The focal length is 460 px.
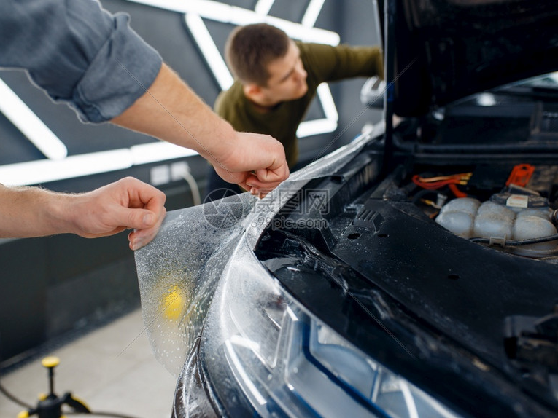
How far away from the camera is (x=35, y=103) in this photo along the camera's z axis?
2157mm

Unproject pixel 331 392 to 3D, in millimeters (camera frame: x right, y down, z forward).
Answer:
(68, 239, 606)

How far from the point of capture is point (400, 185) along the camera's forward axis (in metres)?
1.28

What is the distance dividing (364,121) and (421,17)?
3.88 meters

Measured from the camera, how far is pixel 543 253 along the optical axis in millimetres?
925

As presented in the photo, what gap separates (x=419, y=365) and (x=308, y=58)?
5.85ft

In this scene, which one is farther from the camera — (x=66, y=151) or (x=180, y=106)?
(x=66, y=151)

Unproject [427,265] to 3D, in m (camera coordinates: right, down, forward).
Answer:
(0.23, 0.09, 0.74)

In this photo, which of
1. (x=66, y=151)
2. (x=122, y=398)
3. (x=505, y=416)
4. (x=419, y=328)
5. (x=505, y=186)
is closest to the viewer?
(x=505, y=416)

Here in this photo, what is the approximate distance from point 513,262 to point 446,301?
17cm

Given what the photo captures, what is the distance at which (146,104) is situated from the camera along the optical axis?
65 centimetres

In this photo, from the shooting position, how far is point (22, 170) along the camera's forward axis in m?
2.03

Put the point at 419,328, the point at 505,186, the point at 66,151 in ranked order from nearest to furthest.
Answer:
the point at 419,328
the point at 505,186
the point at 66,151

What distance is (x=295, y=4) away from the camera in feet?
14.1

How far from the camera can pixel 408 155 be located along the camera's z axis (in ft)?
4.42

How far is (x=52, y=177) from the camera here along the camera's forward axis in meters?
2.15

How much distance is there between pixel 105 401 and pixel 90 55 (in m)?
1.46

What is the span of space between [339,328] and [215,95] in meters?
3.16

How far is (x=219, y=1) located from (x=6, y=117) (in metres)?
1.81

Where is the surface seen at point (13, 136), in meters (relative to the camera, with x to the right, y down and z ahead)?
(-1.20, -0.33, 2.06)

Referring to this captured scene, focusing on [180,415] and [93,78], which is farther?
[180,415]

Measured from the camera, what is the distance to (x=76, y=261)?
2.13m

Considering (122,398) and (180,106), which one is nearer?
(180,106)
